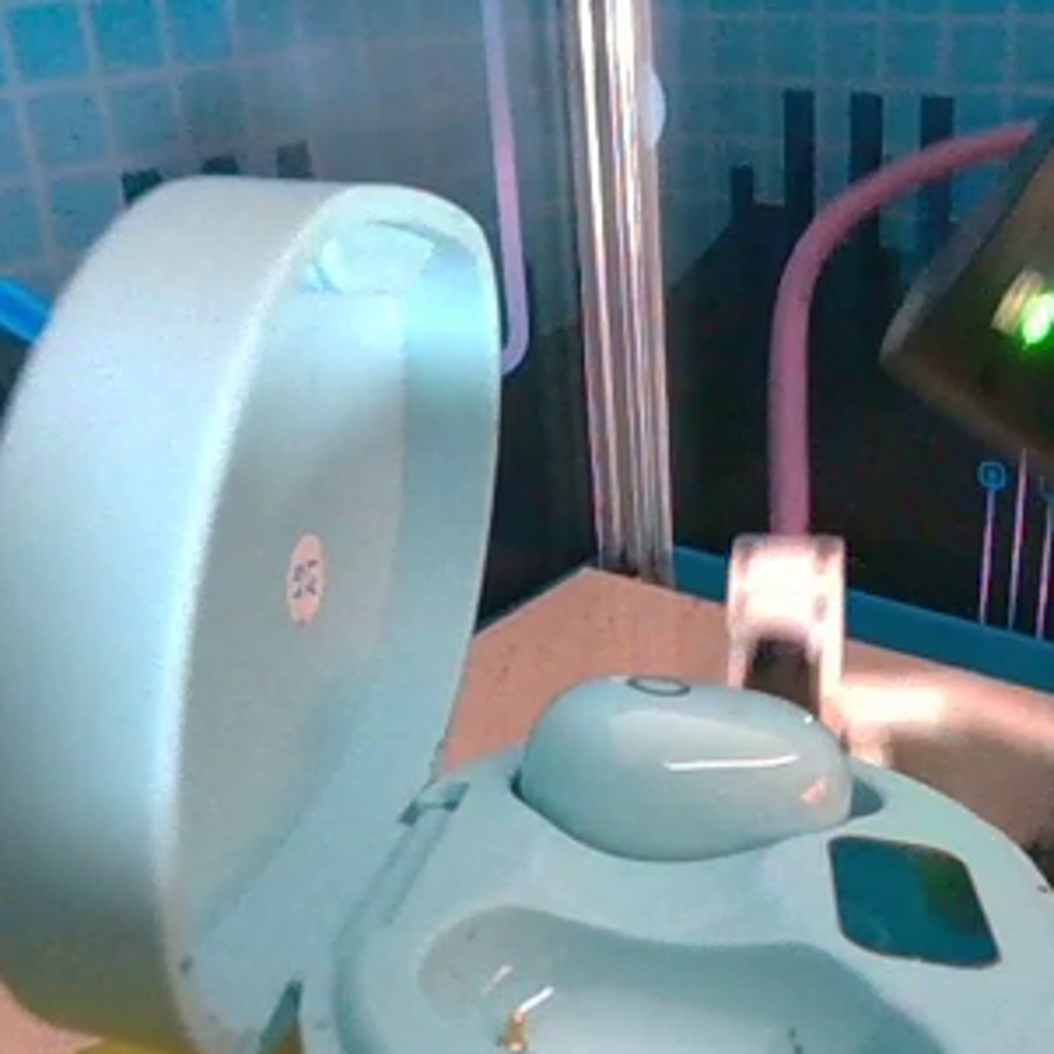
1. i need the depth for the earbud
7.7 cm
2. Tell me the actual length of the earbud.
1.9 cm
